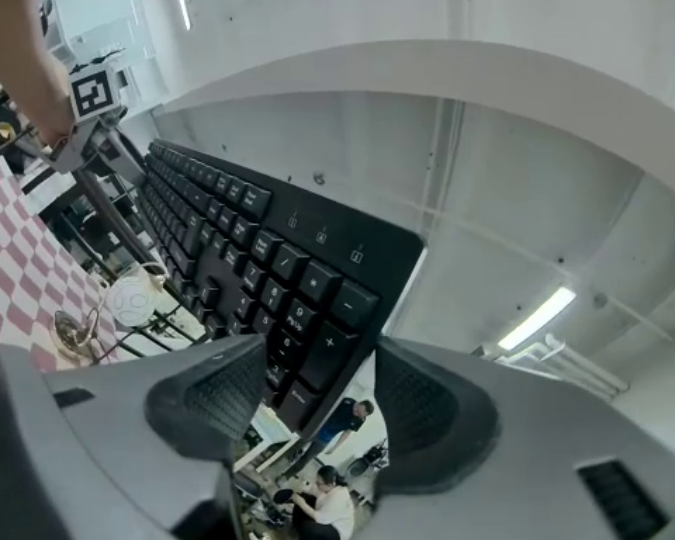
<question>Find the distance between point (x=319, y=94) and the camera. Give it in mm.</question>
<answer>Approx. 2280mm.</answer>
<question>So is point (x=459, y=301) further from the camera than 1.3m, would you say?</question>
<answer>Yes.</answer>
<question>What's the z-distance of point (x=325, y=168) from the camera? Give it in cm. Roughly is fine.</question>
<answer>Approx. 327cm.</answer>
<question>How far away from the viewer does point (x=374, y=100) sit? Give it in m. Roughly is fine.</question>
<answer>Approx. 1.92m.</answer>
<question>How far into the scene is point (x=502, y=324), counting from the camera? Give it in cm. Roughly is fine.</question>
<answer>Approx. 282cm.</answer>
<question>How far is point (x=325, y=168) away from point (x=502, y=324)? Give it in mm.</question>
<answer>Approx. 3719mm.</answer>
